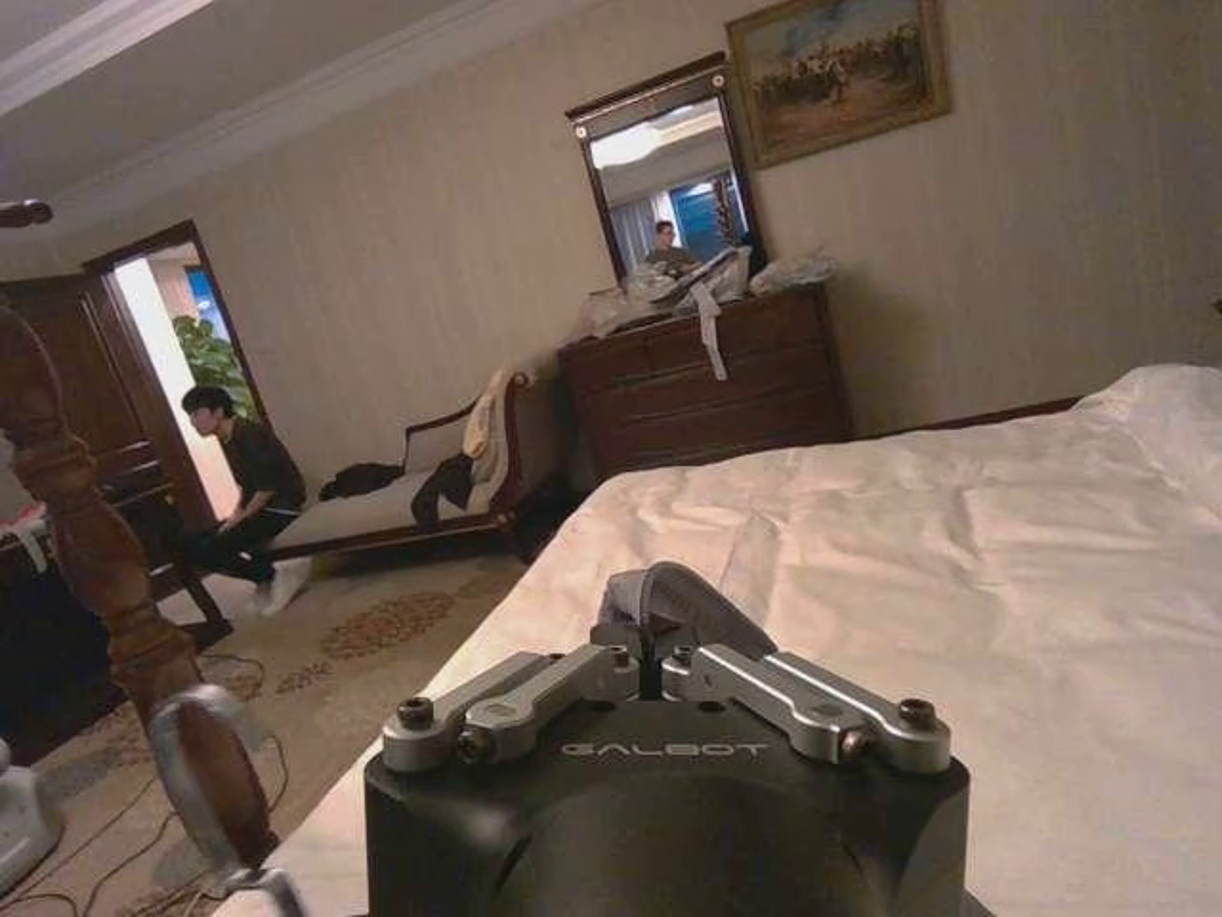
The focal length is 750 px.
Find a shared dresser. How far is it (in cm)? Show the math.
Position in the image: (652, 402)
Edges: (578, 412), (836, 360)
Apparent span = √((836 − 578)² + (412 − 360)²) = 263 px
Physical span ≈ 114.9 cm
Depth = focal length × physical span / apparent span = 750 × 114.9 / 263 = 327.7 cm
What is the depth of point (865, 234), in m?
3.33
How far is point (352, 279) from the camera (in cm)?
416.7
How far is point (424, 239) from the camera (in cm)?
396.3
